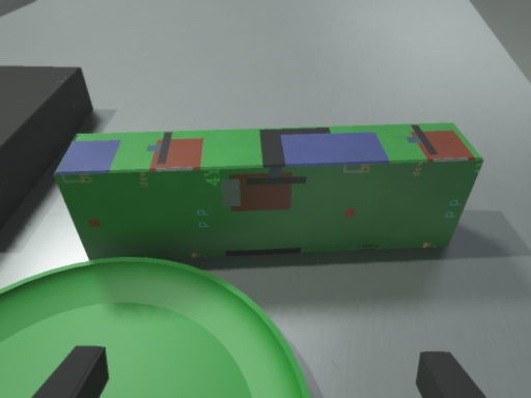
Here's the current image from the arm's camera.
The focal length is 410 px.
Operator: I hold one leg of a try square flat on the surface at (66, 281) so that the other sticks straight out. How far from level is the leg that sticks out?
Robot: 58°
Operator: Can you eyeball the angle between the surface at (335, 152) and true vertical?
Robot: 90°
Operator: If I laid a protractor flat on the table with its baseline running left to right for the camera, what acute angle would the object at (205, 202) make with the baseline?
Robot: 3°
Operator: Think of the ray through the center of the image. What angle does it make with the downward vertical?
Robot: 50°
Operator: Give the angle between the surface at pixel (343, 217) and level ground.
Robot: 90°
